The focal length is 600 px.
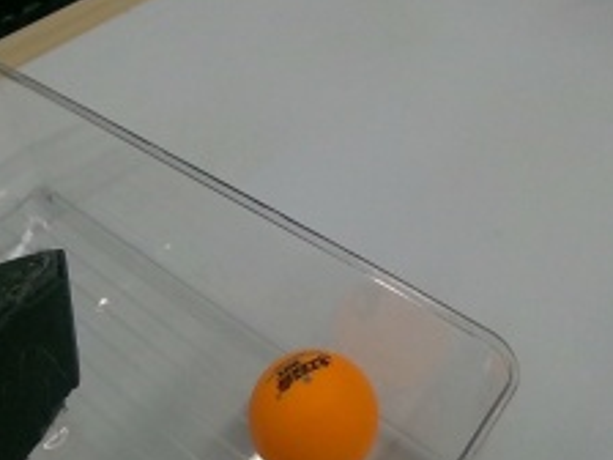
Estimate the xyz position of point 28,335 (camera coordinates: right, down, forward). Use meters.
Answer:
(-0.036, 0.014, 0.076)

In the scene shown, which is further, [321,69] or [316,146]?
[321,69]

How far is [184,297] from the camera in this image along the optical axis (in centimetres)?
25.7

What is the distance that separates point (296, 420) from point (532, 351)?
108 mm

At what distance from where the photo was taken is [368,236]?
0.908 feet

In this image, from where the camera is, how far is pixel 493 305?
0.803 ft

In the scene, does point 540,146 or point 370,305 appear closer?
point 370,305

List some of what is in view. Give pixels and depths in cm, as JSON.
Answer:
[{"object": "bin", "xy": [143, 261], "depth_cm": 27.3}]

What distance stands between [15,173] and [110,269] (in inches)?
3.84

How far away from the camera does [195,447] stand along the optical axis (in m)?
0.21

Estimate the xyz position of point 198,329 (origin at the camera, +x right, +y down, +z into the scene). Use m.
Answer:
(-0.044, 0.041, 0.245)

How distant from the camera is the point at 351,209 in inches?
11.41

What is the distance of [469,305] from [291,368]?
0.10m

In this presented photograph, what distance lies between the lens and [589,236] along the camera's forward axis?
0.873 feet

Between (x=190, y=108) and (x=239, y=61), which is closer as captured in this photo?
(x=190, y=108)

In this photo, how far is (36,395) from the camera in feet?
0.26

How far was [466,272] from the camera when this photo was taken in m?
0.26

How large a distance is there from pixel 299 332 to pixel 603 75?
0.815 feet
